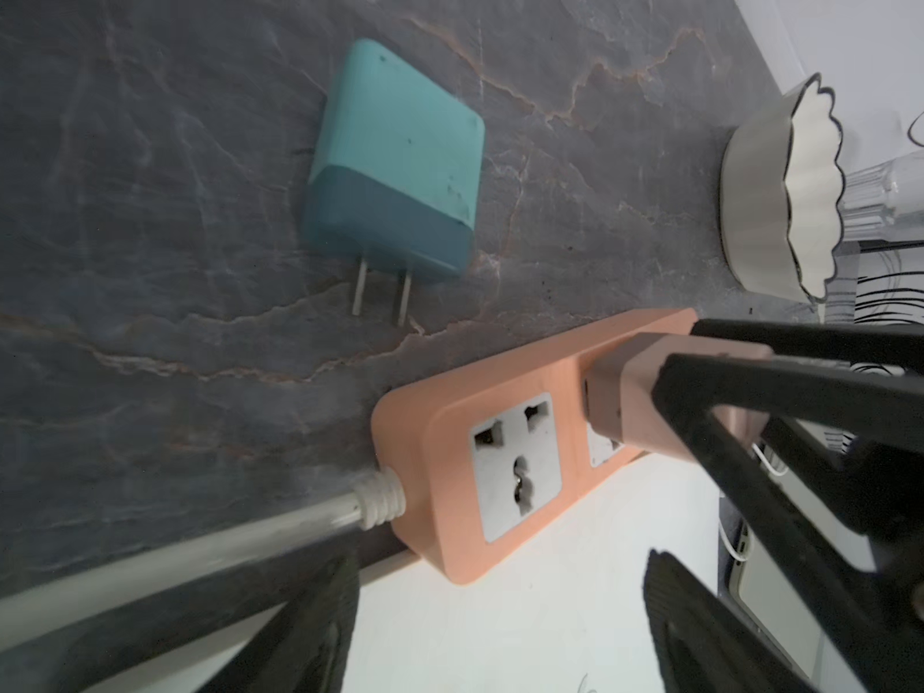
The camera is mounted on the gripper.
How far is the teal adapter seen at [393, 163] from the end effector fingertips? In metres, please. Roughly is fine.
Around 0.10 meters.

By how much should the gripper move forward to bring its tips level with the charger seen at [626, 391]? In metres, please. Roughly is fine.
Around 0.04 meters.

How far do I need to slide sideways to line up with the charger seen at [626, 391]? In metres, please. Roughly is fine.
0.04 meters to the right.

